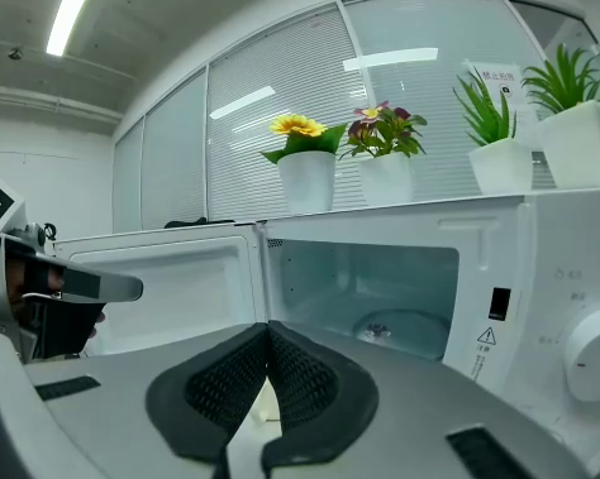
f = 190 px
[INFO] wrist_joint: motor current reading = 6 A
how far is it the cup near (266, 403) to pixel (201, 325)
16.6 cm

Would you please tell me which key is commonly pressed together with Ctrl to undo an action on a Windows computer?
The Z key

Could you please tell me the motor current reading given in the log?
The motor current reading is 6 A.

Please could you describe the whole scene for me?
A gripper with black textured fingers is in front of a white appliance that looks like a microwave, with its door open. Several potted plants in white pots are lined up above it, and behind them are windows with blinds. Part of another device, with a hand at it, can be seen at the left edge.

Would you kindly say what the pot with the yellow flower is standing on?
On top of the microwave

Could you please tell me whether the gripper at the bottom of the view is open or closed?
Closed, or nearly so

Who's closer to the camera, pixel (257, 51) or the cup near (266, 403)?
The cup near (266, 403)

